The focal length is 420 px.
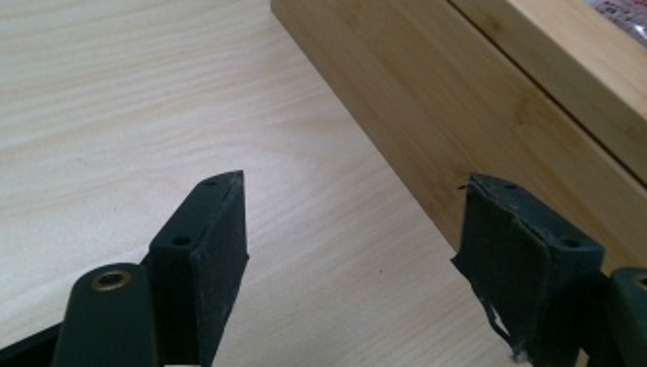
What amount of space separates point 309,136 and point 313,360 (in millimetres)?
93

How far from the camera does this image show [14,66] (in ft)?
0.586

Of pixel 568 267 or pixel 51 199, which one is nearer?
pixel 568 267

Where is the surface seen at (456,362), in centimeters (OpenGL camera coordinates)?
(4.5, -6.1, -14.3)

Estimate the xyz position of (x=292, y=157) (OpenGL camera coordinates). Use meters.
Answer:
(-0.013, 0.011, -0.177)

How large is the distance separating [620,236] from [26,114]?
20.8cm

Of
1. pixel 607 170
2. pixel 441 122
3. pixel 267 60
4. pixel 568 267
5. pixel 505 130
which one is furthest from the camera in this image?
pixel 267 60

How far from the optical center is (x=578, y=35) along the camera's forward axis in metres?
0.106

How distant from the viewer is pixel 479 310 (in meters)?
0.154

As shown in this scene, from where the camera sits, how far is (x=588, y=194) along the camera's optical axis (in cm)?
10.9

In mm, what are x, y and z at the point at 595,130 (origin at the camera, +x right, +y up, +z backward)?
(67, 13, -102)

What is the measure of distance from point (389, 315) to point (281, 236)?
48mm

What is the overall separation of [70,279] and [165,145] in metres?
0.061

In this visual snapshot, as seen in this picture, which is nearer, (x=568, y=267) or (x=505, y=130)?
(x=568, y=267)

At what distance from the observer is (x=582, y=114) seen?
0.340ft

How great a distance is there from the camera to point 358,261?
157mm

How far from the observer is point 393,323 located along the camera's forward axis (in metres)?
0.146

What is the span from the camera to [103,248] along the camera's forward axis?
0.143 m

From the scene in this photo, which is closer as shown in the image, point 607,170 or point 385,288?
point 607,170

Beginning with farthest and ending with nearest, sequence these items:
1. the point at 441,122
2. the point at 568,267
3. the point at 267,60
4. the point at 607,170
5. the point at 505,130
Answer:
the point at 267,60, the point at 441,122, the point at 505,130, the point at 607,170, the point at 568,267

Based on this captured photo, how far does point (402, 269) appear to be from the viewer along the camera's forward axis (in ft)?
0.518

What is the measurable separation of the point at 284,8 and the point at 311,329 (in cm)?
15.9

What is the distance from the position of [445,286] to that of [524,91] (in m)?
0.077
